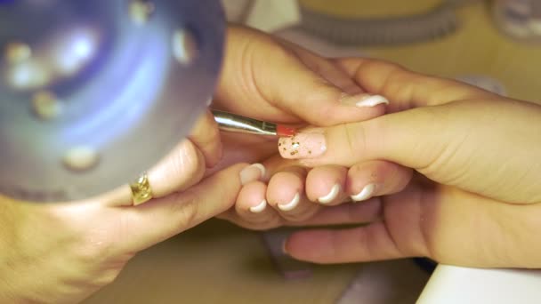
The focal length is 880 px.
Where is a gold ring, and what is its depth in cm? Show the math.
Position in the image: (141, 190)
Edges: (139, 204), (143, 172)
Size in the image = sqrt((143 - 139)**2 + (204 - 172)**2) = 32 px
Physical size ~ 1.4 cm
Distance = focal length * physical size / size in the image = 880 * 1.4 / 32 = 38.5 cm
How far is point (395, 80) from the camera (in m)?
0.474
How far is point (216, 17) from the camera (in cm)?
28.7
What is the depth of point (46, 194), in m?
0.289
